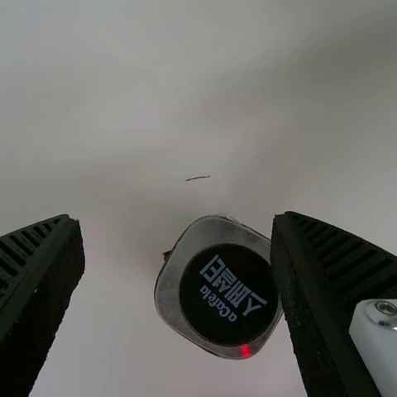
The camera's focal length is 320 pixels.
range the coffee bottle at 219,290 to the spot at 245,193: 18 centimetres.
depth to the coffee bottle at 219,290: 12 centimetres.
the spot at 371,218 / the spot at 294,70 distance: 16 centimetres.
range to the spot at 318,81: 31 centimetres.
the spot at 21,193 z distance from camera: 31 centimetres.
